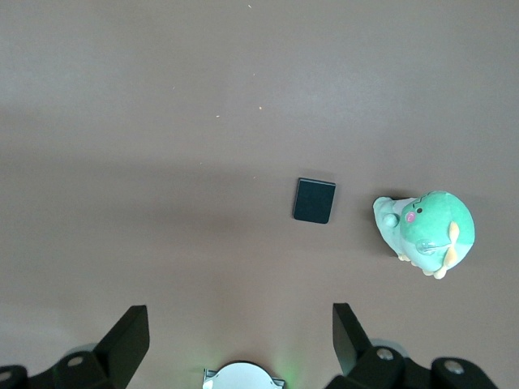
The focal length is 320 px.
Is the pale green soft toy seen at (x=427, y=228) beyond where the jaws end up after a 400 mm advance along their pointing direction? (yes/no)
no
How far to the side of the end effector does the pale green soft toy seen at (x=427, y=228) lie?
right by 257 mm
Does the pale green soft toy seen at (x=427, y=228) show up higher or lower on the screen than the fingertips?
higher
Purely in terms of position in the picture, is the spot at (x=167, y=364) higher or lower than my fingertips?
lower
